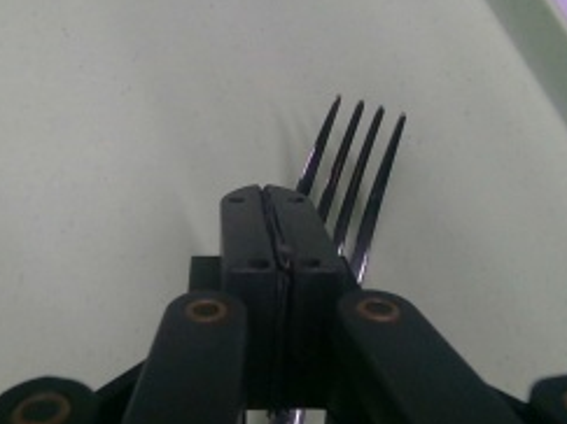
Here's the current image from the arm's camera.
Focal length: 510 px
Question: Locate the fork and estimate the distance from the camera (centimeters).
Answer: <358, 178>, 15 cm

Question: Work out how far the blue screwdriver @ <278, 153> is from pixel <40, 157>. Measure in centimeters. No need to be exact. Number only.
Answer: not found

